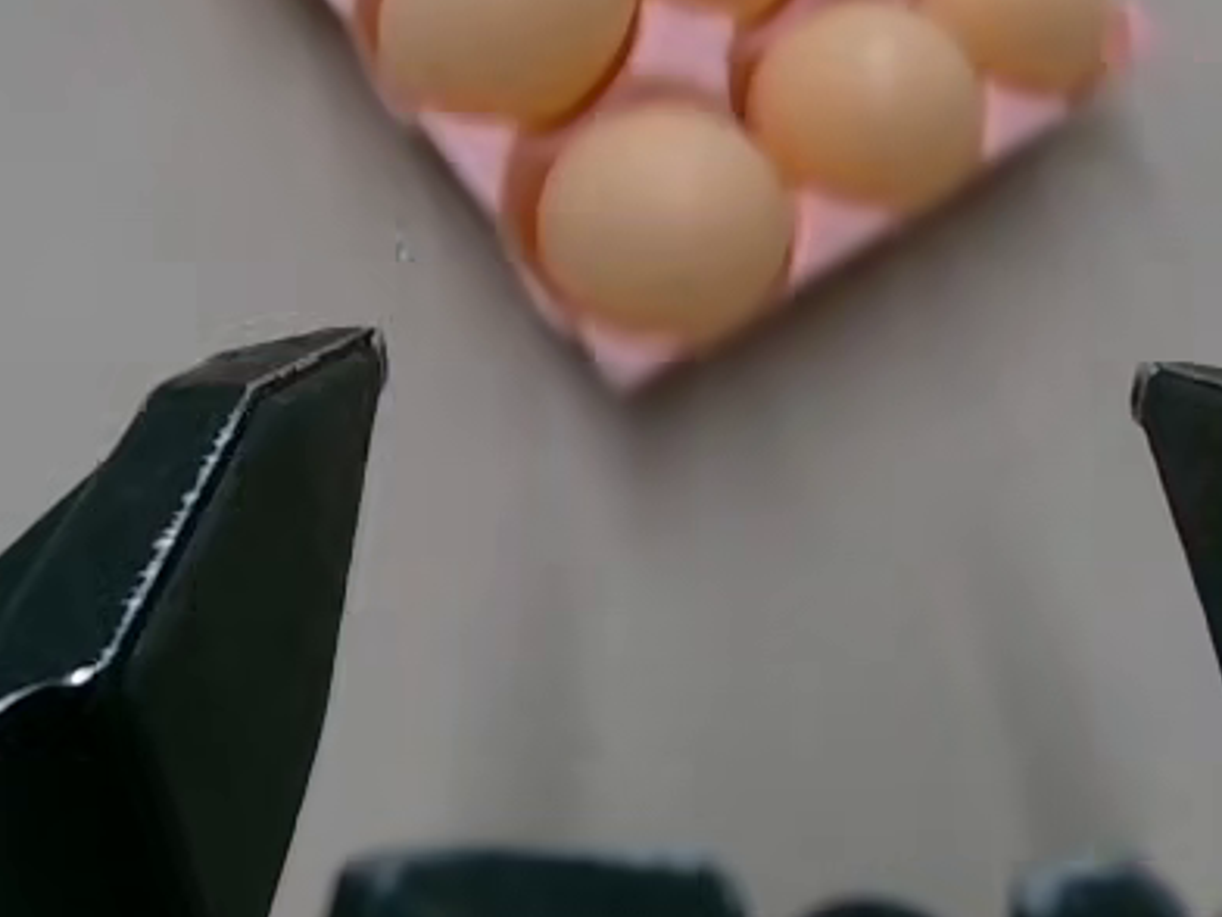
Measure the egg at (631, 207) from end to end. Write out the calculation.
Actual span ≈ 4.0 cm
Edges: (546, 179), (788, 260)
Span in pixels = √((788 - 546)² + (260 - 179)²) = 255 px
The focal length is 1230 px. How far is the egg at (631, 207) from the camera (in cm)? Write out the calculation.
Distance = focal length · actual span / span in pixels = 1230 · 4.0 / 255 = 19.3 cm
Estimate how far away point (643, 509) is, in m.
0.195
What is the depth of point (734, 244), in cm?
18.4
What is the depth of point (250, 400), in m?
0.074
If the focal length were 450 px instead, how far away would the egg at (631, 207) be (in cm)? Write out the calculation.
Distance = focal length · actual span / span in pixels = 450 · 4.0 / 255 = 7.1 cm
